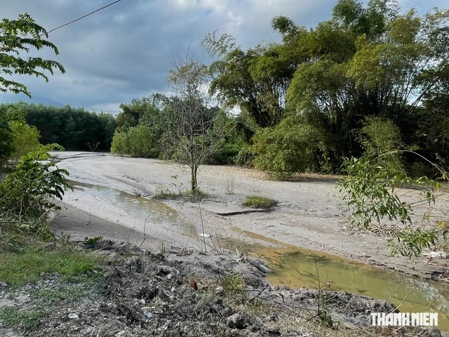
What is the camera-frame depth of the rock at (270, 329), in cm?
272.5
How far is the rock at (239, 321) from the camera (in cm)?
275.0
